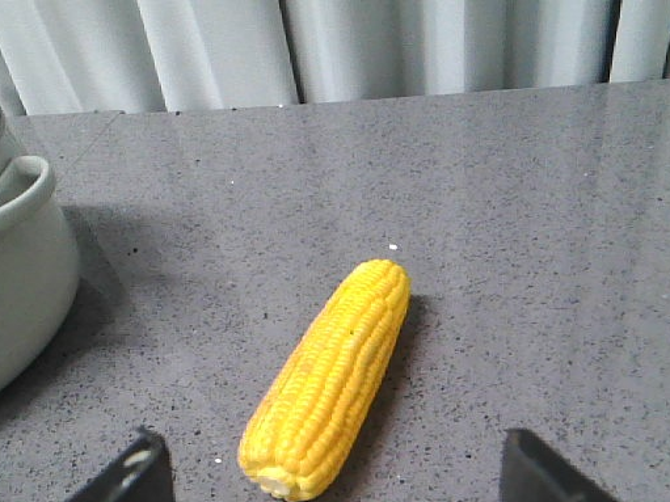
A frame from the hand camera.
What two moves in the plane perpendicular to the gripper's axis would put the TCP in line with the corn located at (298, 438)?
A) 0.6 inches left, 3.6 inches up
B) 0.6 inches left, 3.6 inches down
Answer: B)
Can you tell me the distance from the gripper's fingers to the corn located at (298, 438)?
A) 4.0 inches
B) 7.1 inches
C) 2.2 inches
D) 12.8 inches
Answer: B)
